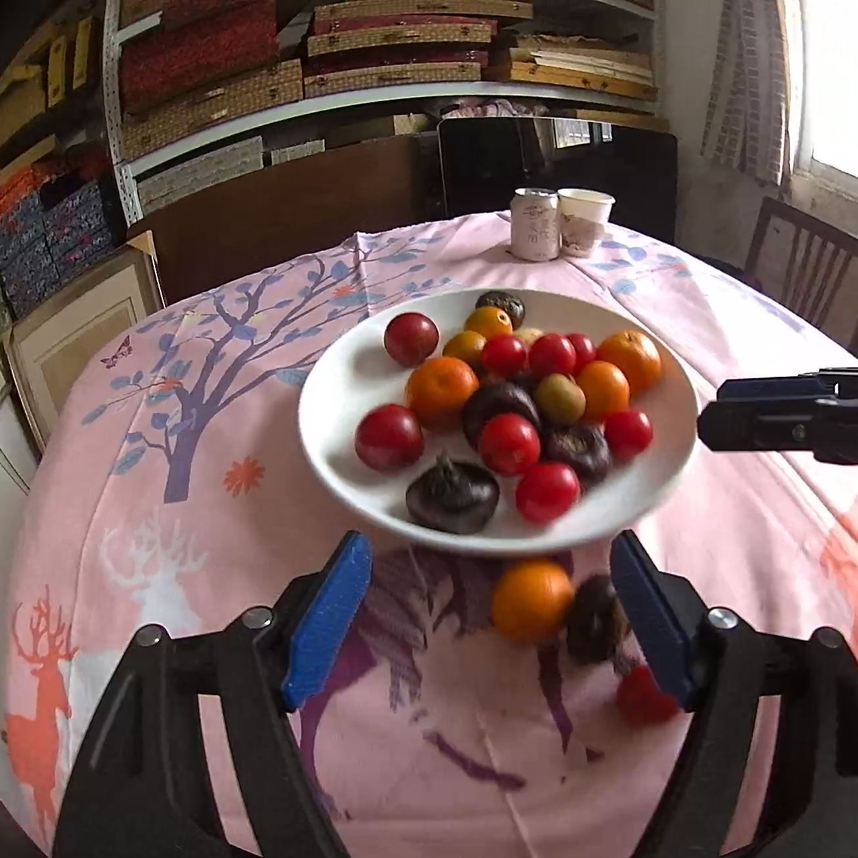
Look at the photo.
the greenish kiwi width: 3 cm
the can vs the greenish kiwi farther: the can
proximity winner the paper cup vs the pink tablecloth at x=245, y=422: the pink tablecloth
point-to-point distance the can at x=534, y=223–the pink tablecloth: 39 cm
